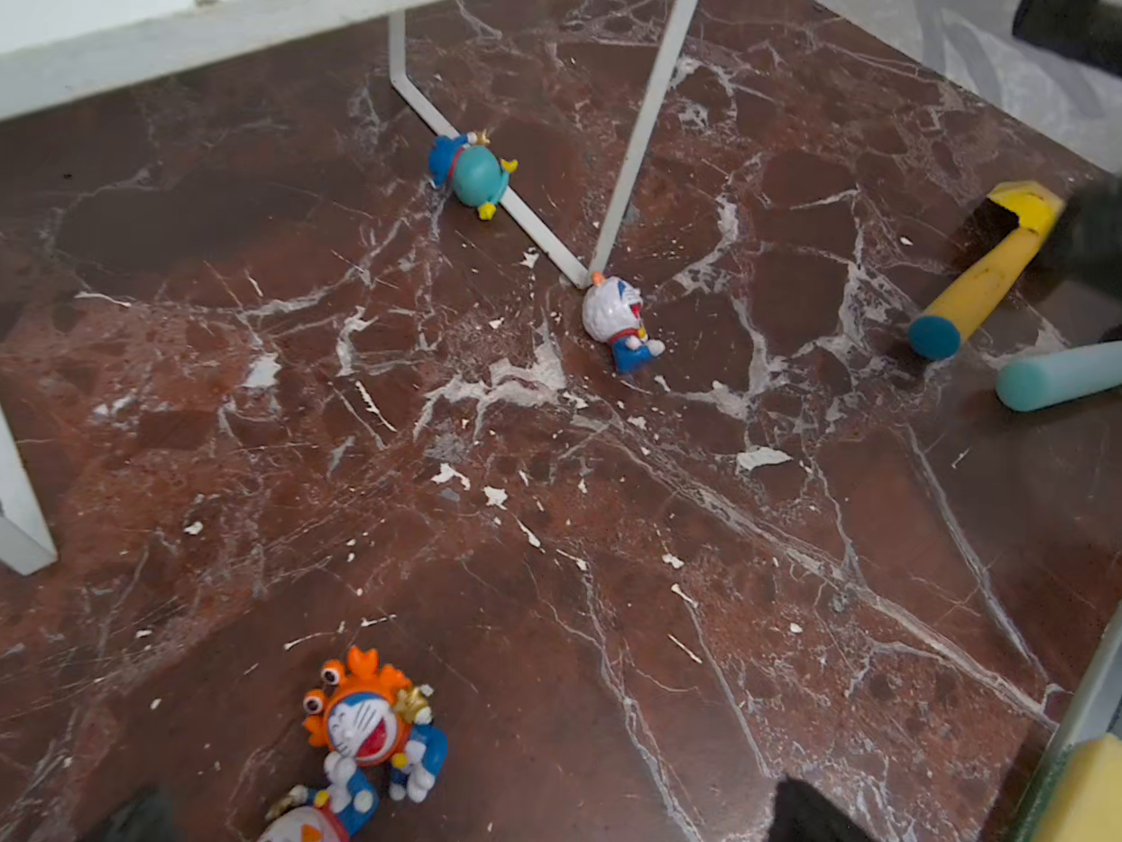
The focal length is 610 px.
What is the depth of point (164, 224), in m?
0.328
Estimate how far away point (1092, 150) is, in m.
0.492
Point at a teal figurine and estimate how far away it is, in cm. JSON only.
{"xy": [461, 161], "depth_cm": 33.9}
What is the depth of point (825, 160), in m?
0.413
